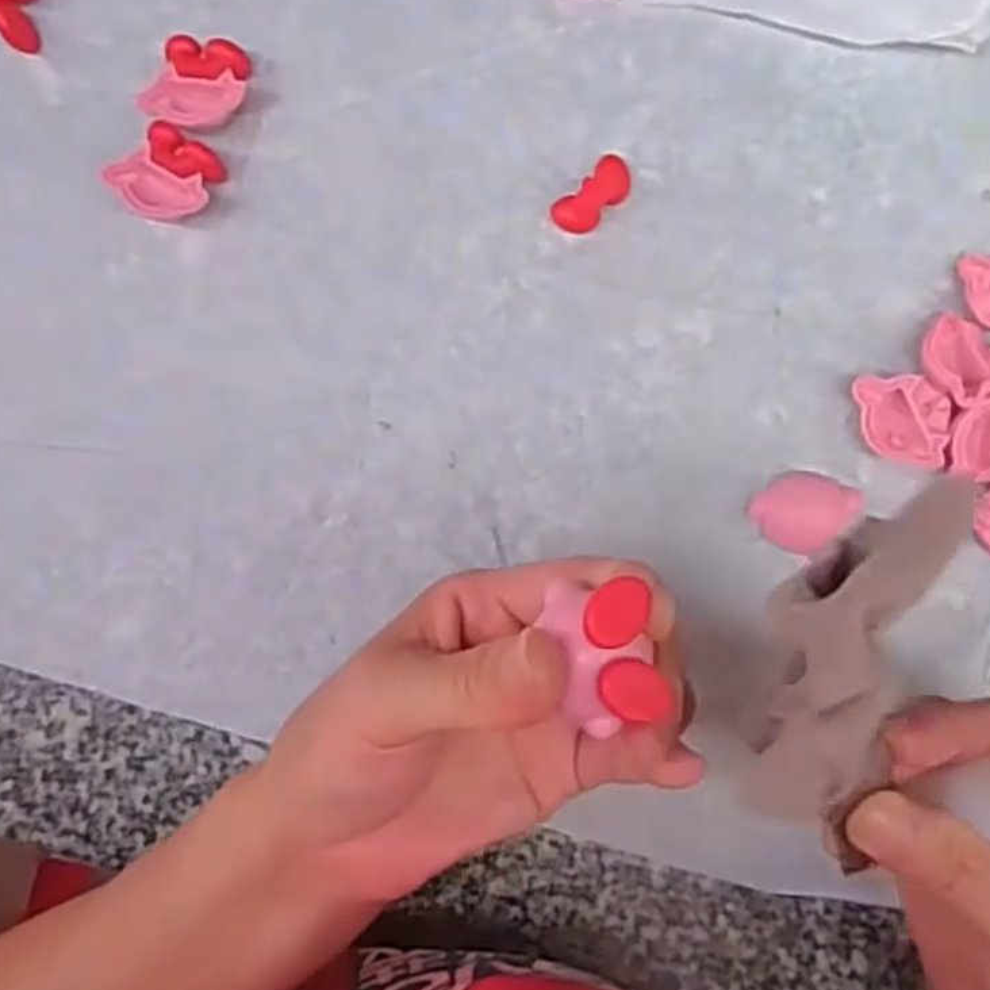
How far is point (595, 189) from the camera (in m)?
0.364
